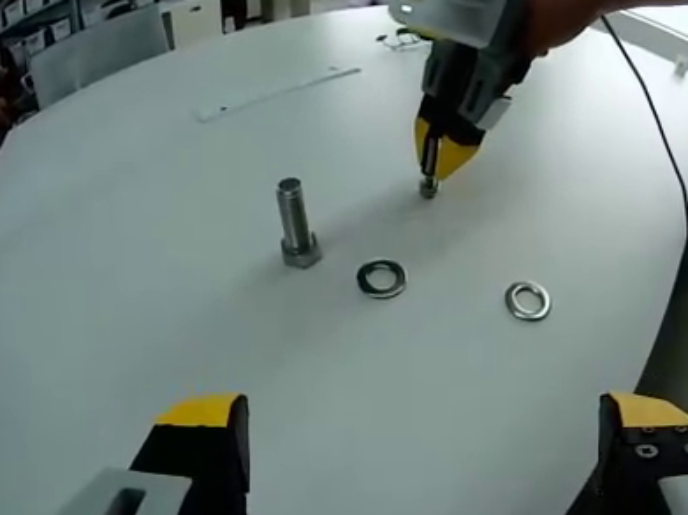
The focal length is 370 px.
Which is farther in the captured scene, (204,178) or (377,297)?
(204,178)

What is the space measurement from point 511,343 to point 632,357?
0.317ft

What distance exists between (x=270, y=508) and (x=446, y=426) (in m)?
0.110

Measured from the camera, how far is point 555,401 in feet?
0.621

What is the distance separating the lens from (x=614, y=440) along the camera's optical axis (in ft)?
0.231

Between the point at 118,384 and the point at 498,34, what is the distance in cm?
34.7

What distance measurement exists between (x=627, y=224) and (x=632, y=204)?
0.045 metres

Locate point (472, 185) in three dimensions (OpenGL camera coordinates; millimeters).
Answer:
(125, 71, -345)

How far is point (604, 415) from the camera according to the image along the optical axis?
0.086 metres

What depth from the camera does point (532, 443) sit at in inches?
6.84

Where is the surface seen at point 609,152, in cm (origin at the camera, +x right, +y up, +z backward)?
(35.7, 14.4, -39.7)

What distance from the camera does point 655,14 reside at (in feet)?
4.317

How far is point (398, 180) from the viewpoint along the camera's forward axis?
1.169 ft

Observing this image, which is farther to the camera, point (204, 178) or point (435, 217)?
point (204, 178)

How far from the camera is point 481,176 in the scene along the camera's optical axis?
35.5cm

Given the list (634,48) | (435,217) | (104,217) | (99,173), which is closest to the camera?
(435,217)

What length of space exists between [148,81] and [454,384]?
2.727ft

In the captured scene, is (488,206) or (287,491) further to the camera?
(488,206)

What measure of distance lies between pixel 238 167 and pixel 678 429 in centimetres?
41.3

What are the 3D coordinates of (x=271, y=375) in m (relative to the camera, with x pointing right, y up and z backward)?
(-0.047, -0.073, -0.221)

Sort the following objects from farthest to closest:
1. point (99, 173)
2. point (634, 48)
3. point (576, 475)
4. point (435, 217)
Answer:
point (634, 48) → point (99, 173) → point (435, 217) → point (576, 475)

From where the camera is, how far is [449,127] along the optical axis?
27.6 cm

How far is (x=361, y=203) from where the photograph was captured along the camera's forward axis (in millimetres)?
333
